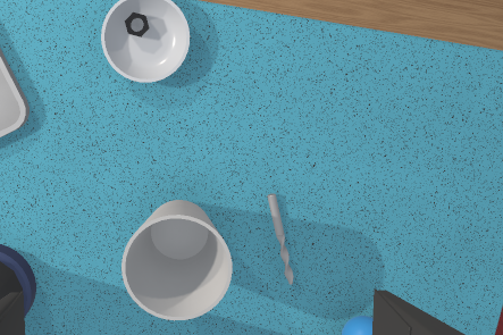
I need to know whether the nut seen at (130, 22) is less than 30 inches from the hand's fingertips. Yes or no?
Yes
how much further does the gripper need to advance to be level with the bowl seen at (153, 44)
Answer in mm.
Roughly 339 millimetres.
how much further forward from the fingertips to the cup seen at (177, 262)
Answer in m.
Something like 0.336 metres.
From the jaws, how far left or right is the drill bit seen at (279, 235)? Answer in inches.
3.5 inches right to line up with the drill bit seen at (279, 235).
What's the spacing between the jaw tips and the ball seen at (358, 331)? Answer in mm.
About 385 millimetres straight-line.
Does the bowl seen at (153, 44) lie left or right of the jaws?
Confirmed: left.
